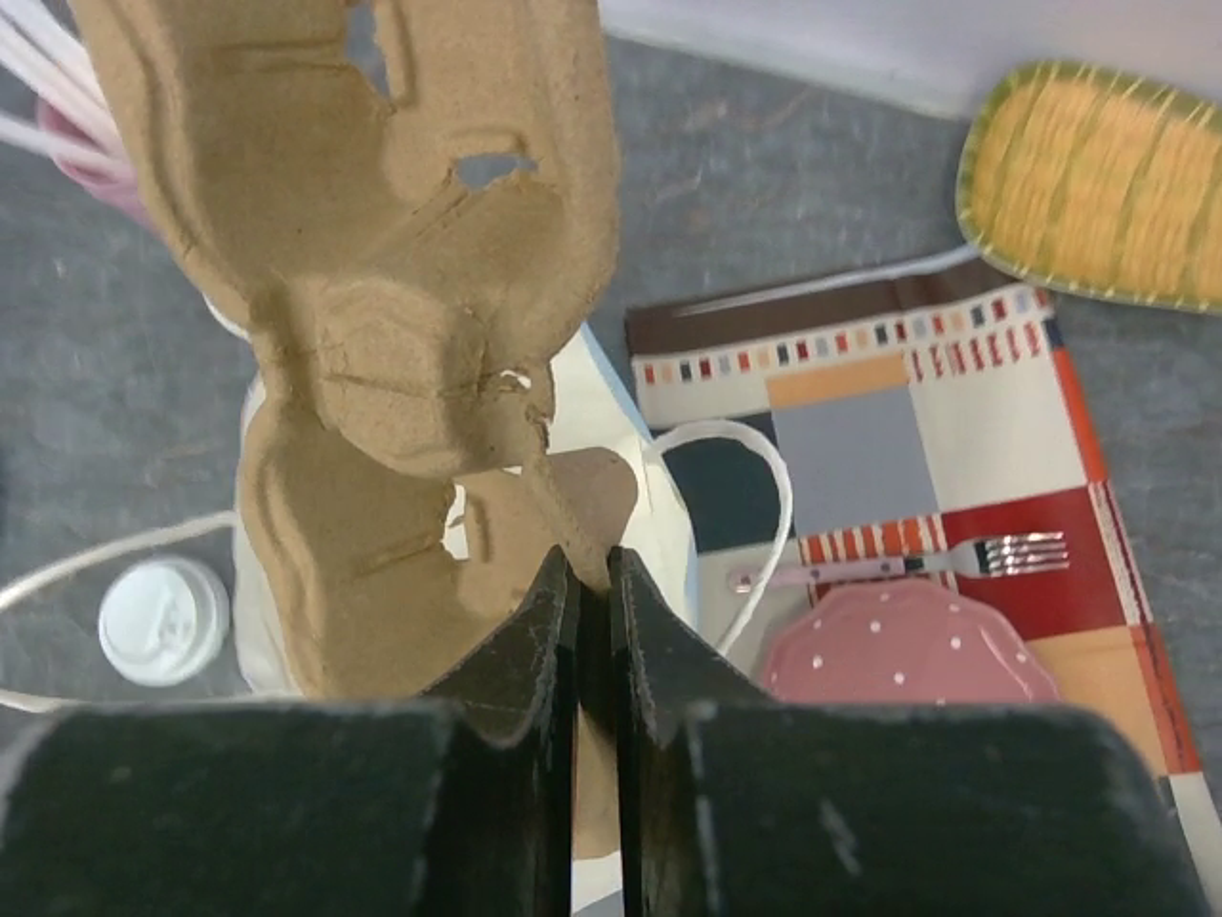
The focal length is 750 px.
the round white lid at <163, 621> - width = 4 inches.
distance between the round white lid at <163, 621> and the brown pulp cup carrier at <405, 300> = 20 inches.
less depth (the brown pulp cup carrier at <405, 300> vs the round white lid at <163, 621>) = The brown pulp cup carrier.
